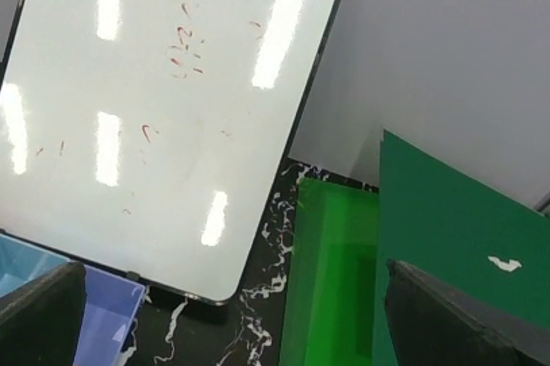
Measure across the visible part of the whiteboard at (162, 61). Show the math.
Physical size ≈ 29.6 cm
Edges: (18, 12), (301, 110)
Size in the image = √((301 - 18)² + (110 - 12)²) = 299 px
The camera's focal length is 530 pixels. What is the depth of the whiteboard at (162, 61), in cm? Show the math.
Distance = focal length × physical size / size in the image = 530 × 29.6 / 299 = 52.5 cm
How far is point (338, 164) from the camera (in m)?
0.733
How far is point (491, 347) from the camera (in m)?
0.087
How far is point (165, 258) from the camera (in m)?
0.544
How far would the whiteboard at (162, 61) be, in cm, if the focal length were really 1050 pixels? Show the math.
Distance = focal length × physical size / size in the image = 1050 × 29.6 / 299 = 103.9 cm
